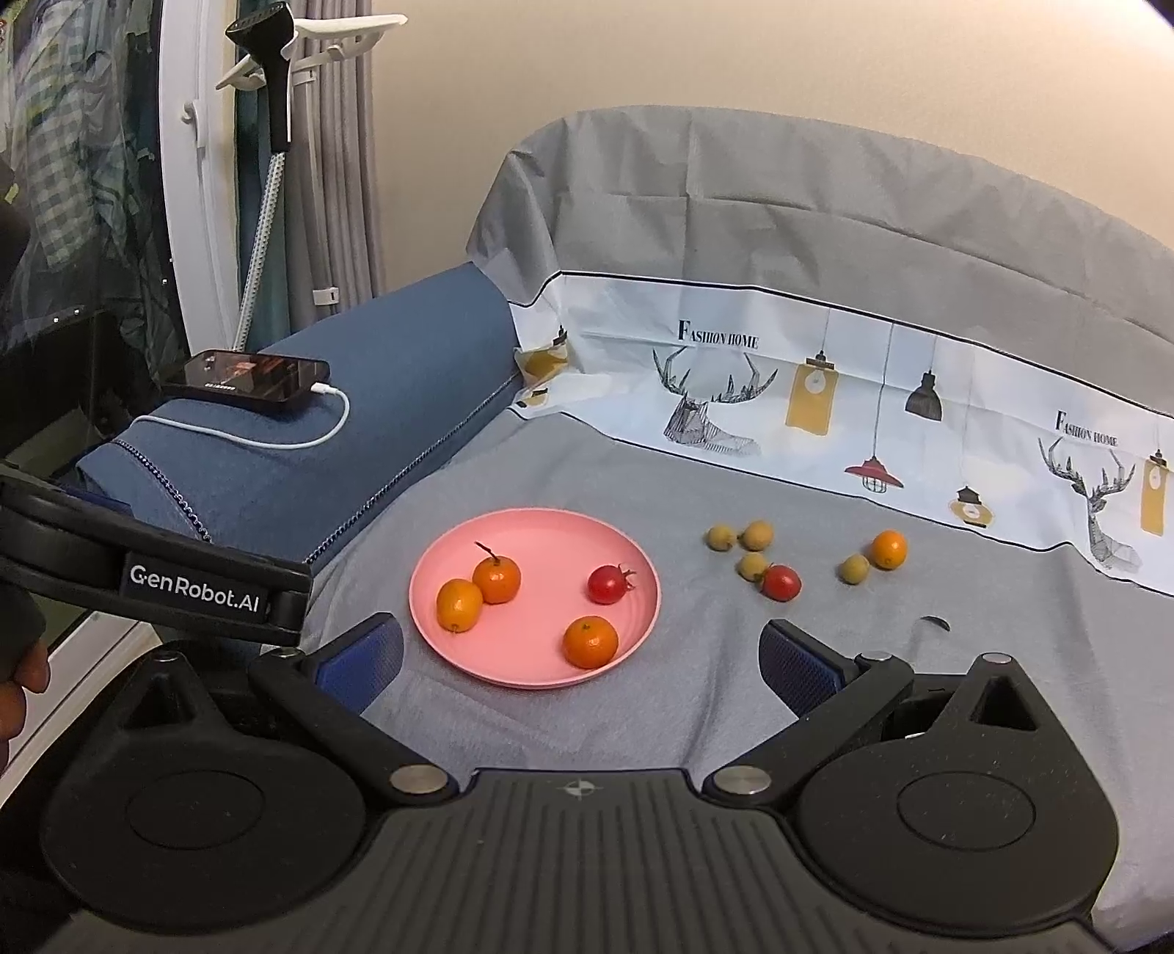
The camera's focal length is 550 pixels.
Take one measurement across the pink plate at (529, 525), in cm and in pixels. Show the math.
True size ≈ 19.8 cm
Opposite edges: (409, 599), (660, 599)
Size in the image = 660 − 409 = 251 px
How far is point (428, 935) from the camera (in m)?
0.034
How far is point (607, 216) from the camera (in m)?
0.710
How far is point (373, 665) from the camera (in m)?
0.113
